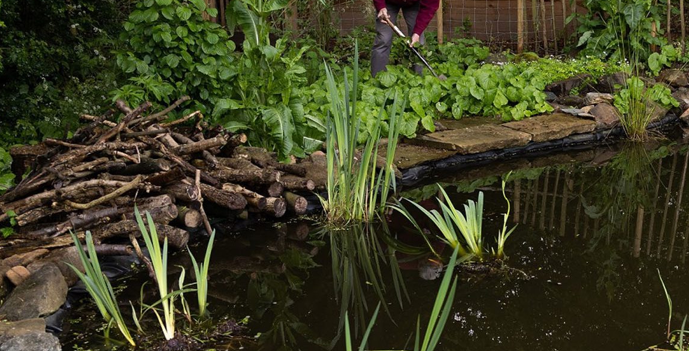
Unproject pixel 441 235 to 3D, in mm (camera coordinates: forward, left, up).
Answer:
(4999, -577, -357)

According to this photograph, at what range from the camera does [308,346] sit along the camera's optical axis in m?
3.78

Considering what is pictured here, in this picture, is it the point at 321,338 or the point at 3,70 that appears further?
the point at 3,70

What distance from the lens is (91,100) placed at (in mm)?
6674

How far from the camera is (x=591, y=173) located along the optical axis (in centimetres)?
644

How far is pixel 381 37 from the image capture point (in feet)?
24.1

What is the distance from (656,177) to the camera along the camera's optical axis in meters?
6.25

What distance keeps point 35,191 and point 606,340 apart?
3.38 m

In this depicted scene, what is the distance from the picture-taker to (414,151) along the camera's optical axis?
6.51 metres

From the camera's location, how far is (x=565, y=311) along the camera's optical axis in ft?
12.8

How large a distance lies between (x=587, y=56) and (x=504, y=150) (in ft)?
7.59

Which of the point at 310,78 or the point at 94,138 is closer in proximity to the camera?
the point at 94,138

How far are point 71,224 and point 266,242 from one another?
1062 millimetres

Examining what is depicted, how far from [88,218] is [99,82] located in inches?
92.6

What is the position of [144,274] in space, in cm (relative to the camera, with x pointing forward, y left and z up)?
(471, 104, -53)

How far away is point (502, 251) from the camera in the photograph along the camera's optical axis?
459 cm

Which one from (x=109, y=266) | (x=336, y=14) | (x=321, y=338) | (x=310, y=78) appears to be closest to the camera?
(x=321, y=338)

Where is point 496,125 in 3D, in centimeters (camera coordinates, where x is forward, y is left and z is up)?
(718, -130, 43)

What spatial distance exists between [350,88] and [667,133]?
3367mm

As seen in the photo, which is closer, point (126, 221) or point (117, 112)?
point (126, 221)

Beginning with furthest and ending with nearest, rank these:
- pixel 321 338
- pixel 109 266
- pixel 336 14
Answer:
pixel 336 14 → pixel 109 266 → pixel 321 338

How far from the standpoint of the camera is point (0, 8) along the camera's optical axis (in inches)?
239

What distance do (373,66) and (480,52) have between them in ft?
5.29
